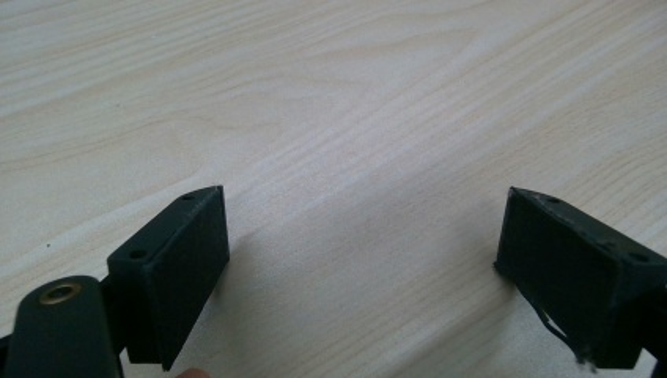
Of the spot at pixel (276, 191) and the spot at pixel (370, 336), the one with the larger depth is the spot at pixel (276, 191).
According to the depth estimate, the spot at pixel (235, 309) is 10.3 cm from the camera.
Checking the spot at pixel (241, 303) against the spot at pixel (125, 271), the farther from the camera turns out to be the spot at pixel (241, 303).
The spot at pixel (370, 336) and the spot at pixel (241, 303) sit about 4.0 cm from each other.
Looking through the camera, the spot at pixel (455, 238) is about 11.3 cm away.
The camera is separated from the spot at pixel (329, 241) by 11.2 cm.
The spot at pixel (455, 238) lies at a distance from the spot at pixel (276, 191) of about 6.3 cm.
